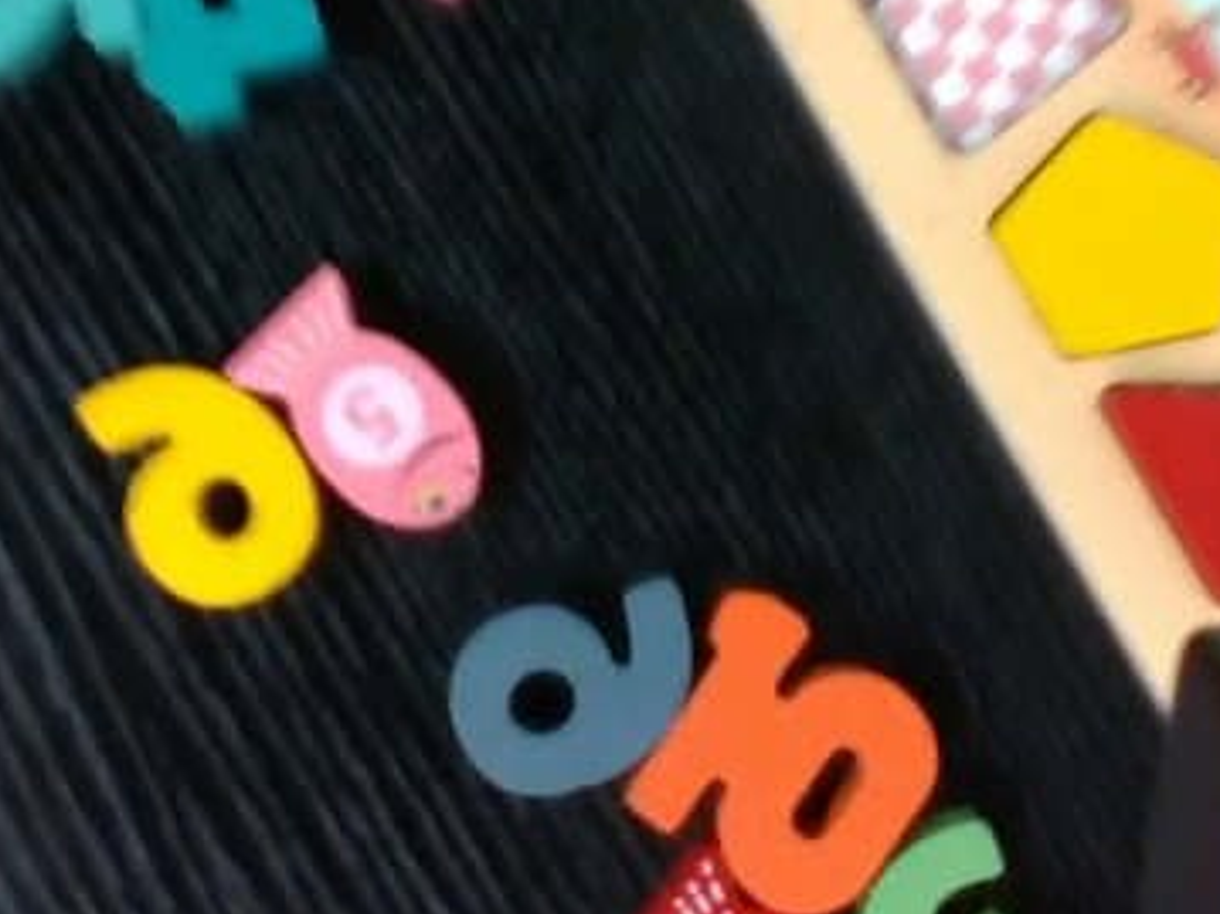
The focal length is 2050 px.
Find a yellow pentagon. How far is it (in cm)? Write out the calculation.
Location: (1119, 239)
Opposite edges: (1116, 117), (1116, 351)
Span in pixels = 351 - 117 = 234 px
Physical span ≈ 3.6 cm
Depth = focal length · physical span / span in pixels = 2050 · 3.6 / 234 = 31.5 cm
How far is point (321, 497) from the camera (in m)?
0.311
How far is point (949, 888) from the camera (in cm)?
30.2
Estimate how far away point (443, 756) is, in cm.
31.5
